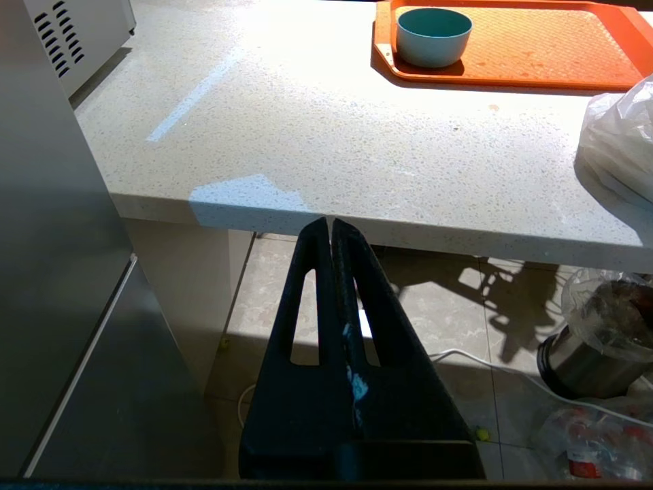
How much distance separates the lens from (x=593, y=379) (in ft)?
3.82

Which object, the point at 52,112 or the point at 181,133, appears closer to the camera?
the point at 52,112

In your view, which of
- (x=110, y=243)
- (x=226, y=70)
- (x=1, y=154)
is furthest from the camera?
(x=226, y=70)

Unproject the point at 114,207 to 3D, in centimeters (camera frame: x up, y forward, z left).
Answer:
(3.9, 43.8, 21.7)

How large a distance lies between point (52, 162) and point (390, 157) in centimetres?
31.1

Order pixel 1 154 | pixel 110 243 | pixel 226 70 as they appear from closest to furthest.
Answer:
pixel 1 154
pixel 110 243
pixel 226 70

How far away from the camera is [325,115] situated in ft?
1.71

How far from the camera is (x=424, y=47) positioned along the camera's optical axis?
0.58 metres

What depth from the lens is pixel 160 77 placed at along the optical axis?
59.3 cm

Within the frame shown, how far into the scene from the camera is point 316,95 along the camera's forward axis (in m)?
0.55

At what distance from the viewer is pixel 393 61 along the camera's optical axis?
607 millimetres

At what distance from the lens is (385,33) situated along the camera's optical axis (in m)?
0.67

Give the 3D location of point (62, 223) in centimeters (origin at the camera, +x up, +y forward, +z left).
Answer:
(1.7, 33.3, 20.7)

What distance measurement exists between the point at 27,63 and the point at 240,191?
0.20m

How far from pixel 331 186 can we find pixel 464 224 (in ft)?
0.42

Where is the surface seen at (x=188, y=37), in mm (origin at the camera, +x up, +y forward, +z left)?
(320, 674, 214)

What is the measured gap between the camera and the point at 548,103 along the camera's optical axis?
52.8 centimetres

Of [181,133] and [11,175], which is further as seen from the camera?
[181,133]

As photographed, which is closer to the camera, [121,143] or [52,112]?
[52,112]

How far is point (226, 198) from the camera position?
0.43m

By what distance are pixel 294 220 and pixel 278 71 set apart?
27.2 cm

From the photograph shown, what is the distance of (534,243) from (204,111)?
38.6cm

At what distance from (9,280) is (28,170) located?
77 mm
